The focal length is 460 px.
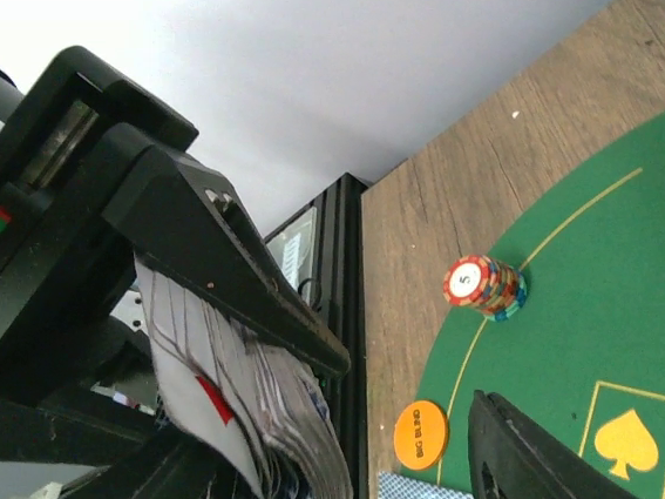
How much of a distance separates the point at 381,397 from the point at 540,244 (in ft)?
0.59

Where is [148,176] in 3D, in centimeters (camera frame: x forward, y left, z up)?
(10.3, 4.1, 1.6)

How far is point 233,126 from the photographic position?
59.9 cm

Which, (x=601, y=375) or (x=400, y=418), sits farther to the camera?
(x=400, y=418)

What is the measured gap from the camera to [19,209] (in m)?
0.10

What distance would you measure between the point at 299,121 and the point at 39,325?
0.51 m

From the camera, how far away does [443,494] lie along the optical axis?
0.953 ft

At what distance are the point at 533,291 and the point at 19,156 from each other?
0.31m

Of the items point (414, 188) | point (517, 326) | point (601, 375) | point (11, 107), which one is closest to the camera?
point (11, 107)

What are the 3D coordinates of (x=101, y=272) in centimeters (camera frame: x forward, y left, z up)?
(14.2, 7.1, -0.7)

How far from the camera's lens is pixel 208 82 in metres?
0.55

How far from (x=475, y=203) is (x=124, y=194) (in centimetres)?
35.3

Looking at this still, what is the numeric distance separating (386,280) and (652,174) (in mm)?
242

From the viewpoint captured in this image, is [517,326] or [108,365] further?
[517,326]

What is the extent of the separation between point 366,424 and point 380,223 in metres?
0.22

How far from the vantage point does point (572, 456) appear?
0.06 metres

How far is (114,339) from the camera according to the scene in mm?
150

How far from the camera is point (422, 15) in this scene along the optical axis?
1.574 ft

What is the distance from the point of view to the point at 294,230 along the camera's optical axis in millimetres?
672

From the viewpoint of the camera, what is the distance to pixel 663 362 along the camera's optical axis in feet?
0.77

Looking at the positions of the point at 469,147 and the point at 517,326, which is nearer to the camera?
the point at 517,326

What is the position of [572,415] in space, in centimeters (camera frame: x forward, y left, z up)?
(25.9, -14.0, -9.6)

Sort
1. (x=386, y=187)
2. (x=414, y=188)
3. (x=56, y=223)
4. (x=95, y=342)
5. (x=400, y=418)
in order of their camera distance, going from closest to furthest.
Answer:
1. (x=56, y=223)
2. (x=95, y=342)
3. (x=400, y=418)
4. (x=414, y=188)
5. (x=386, y=187)
